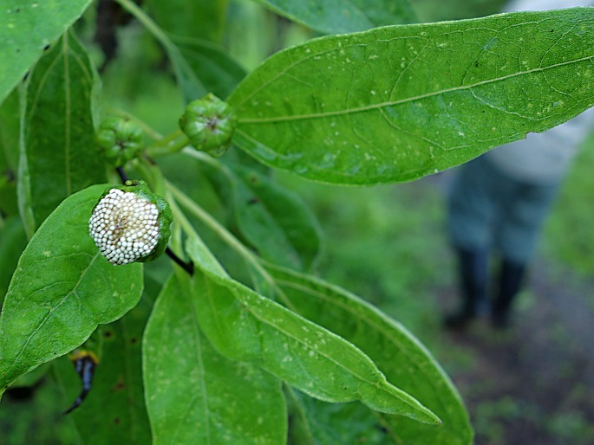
depth from camera for the point at (180, 338)
(in m) No need to be exact.
Somewhere near 1.7 m.
Can you measure the black rubber boot at (469, 287) to the blue trousers at (497, 211)? (in m) No need to be exact.
Looks like 0.4 m.
If I'm looking through this camera, how far away is the black rubber boot at (469, 287)? (in m) No need to be exact.
Looks like 4.5 m.
Tell me how far it is between the point at (211, 278) and the point at (129, 345). (in m) No need to be exact.
Around 0.3 m, point to point.
